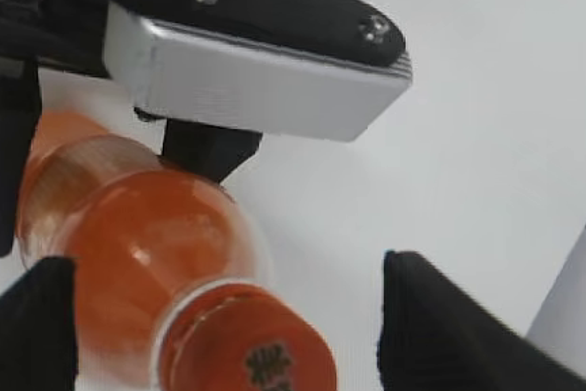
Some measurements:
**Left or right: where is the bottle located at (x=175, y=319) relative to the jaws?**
Left

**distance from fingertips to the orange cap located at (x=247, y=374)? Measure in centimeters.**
1.3 centimeters

